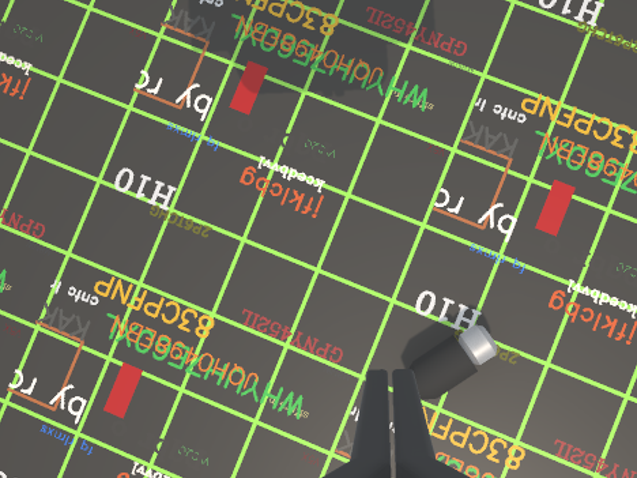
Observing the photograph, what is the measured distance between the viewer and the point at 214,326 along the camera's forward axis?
28.7 centimetres

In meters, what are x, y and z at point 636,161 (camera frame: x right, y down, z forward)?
(0.157, -0.038, 0.264)

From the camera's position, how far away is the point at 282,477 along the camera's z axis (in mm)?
278

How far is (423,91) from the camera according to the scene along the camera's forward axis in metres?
0.280

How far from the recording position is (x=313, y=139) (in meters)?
0.286

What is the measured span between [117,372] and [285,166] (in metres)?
0.134

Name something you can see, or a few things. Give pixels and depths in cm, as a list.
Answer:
- plug (452, 361): 25.1 cm

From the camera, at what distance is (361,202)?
0.922ft

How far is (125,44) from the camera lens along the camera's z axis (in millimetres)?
302

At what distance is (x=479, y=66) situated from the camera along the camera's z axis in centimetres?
27.7

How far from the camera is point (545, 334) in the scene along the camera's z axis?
265 millimetres

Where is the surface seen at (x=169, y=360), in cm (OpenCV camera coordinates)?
(-7.5, 6.1, 28.9)
